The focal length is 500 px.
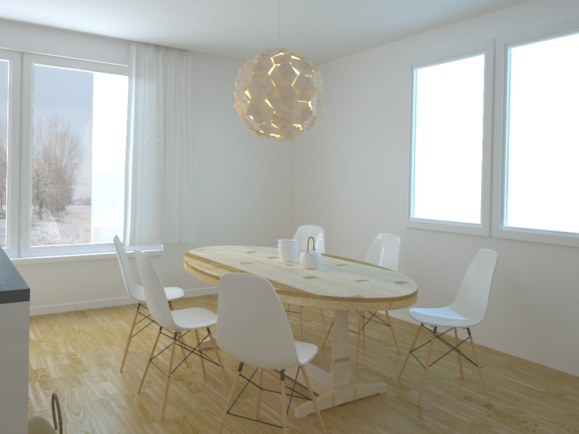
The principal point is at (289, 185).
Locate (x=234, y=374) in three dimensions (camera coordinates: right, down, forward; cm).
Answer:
(-37, 127, 337)

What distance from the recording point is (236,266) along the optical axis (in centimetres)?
338

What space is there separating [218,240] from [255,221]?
531mm

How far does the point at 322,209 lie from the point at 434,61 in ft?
7.06

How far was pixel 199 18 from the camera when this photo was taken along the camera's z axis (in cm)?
434

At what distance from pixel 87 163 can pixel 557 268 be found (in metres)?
4.29

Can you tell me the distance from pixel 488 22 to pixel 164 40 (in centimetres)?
303

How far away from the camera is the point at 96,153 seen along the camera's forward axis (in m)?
5.07

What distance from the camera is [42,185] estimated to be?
4803 mm

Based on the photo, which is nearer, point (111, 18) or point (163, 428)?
point (163, 428)

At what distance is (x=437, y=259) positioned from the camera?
4457 mm

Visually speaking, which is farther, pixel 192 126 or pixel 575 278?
pixel 192 126

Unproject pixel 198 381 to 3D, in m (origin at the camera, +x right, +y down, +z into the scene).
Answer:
(-0.59, 1.27, 3.25)

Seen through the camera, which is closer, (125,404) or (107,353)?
(125,404)

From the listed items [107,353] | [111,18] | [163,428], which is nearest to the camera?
[163,428]

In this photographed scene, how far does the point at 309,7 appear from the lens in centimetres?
399

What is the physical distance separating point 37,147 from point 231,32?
7.06ft

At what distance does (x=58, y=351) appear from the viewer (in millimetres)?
3749

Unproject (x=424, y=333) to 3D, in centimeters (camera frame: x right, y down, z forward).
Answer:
(118, 130, 439)

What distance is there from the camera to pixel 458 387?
3223 mm

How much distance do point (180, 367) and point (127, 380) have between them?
0.37m

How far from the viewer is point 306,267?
333 cm

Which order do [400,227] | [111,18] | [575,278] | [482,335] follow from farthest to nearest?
[400,227] > [111,18] > [482,335] > [575,278]
